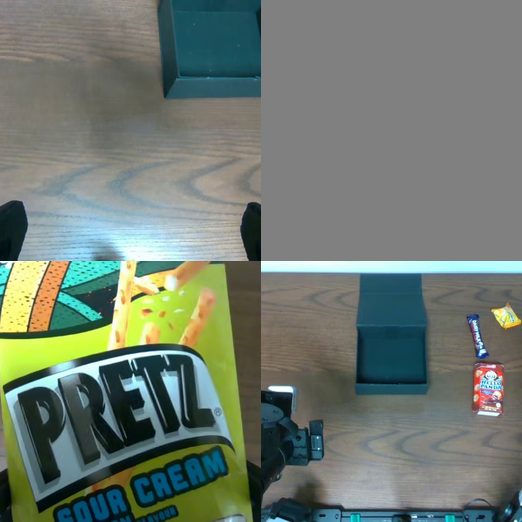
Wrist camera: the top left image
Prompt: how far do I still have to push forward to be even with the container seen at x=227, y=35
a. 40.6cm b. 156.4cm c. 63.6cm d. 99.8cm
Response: a

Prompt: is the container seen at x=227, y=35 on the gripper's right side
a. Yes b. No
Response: a

